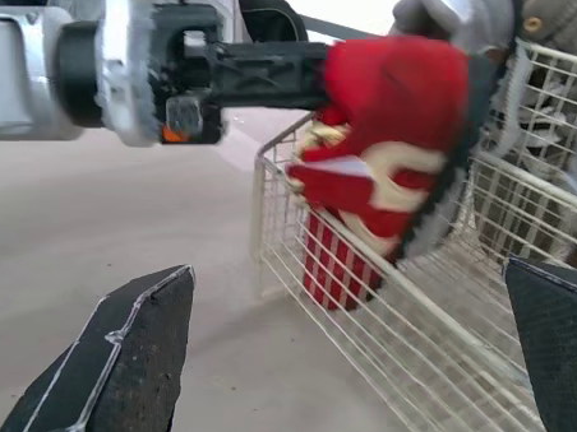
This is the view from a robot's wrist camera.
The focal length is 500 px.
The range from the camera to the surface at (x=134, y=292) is 8.2 centimeters.
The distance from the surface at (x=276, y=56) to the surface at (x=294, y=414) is 18.7 centimeters.
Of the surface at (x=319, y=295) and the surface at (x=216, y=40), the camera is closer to the surface at (x=216, y=40).
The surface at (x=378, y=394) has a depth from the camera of 28.6 centimeters.
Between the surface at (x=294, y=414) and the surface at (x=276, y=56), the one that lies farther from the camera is the surface at (x=294, y=414).
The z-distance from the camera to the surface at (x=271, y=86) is 23.0 centimeters.
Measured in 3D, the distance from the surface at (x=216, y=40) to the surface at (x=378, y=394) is 21.0 centimeters.
